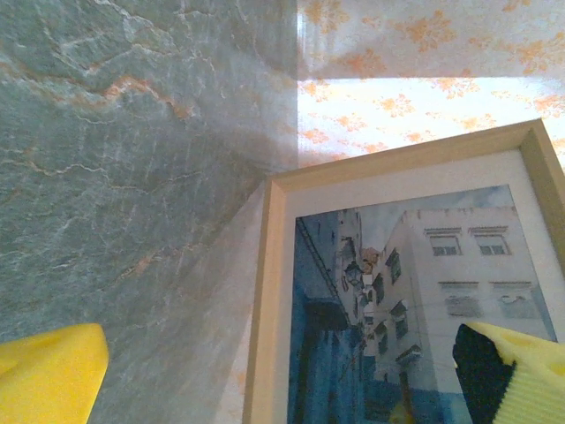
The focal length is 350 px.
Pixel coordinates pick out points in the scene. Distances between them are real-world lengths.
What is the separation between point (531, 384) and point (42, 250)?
16.3 centimetres

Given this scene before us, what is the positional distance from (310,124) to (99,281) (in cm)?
53.7

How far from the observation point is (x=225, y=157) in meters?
0.322

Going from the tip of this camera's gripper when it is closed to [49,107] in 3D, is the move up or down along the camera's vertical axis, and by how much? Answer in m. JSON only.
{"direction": "up", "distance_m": 0.073}

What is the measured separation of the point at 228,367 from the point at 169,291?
0.468 metres

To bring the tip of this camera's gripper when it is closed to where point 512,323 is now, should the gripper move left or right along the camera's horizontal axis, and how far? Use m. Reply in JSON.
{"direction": "right", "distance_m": 0.148}

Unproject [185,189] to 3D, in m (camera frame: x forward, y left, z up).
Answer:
(0.257, 0.068, 0.017)

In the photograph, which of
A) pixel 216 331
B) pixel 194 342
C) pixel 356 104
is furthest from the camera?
pixel 356 104

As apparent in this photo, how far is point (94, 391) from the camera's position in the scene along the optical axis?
0.288 feet

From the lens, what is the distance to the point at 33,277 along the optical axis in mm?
139

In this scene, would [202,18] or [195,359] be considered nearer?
[202,18]

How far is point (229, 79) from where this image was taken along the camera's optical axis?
27.9 centimetres

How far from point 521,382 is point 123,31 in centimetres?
17.9

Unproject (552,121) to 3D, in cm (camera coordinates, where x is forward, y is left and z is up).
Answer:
(46.5, -37.1, 12.4)

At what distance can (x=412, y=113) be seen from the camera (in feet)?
1.763

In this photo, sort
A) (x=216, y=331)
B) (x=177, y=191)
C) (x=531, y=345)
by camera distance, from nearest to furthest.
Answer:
(x=531, y=345) → (x=177, y=191) → (x=216, y=331)

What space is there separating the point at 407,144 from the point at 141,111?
0.538 meters

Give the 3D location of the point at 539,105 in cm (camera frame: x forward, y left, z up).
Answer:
(44.8, -34.1, 14.0)

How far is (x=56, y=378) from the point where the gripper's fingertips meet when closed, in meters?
0.053

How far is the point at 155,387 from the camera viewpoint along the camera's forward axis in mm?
314

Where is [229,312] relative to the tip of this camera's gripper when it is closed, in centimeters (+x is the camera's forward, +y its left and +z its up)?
(44.6, 7.7, -12.0)

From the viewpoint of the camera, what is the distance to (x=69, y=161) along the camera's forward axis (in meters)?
0.140

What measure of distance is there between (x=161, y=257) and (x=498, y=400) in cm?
22.0

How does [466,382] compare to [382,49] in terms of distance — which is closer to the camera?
[466,382]

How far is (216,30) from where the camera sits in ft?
0.761

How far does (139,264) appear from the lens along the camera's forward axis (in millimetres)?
221
